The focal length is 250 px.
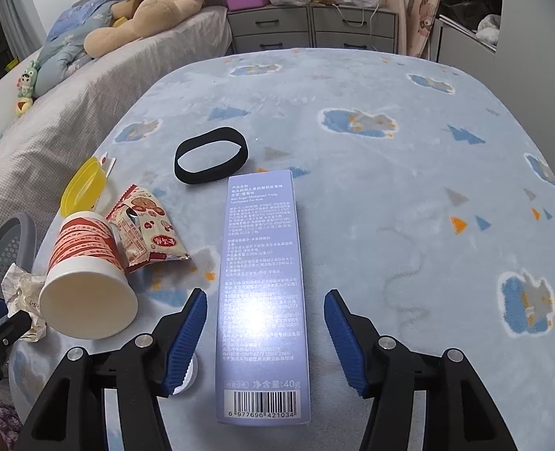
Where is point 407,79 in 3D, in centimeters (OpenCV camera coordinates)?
(21.1, -23.4, 30.4)

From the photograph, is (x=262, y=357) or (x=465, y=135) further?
(x=465, y=135)

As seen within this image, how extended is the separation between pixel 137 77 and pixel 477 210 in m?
0.880

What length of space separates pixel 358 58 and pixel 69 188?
49.6cm

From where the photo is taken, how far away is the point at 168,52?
2.263ft

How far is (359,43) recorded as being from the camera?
3.383 feet

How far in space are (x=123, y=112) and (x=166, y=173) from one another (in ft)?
1.848

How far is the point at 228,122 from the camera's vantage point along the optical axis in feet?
0.873

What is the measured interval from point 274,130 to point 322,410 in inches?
9.64

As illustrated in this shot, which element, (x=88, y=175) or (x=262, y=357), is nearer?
(x=262, y=357)

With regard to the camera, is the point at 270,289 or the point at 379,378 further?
the point at 270,289

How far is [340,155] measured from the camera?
0.214m

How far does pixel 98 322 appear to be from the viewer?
126 millimetres

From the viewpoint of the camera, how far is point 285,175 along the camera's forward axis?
0.525 feet

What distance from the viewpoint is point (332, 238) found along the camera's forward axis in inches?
6.62

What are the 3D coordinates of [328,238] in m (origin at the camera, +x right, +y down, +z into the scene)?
(0.035, 0.009, 0.169)

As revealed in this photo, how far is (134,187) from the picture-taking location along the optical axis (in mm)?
222

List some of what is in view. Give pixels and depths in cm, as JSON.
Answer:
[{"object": "glossy lavender cardboard box", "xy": [262, 296], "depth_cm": 11.8}]
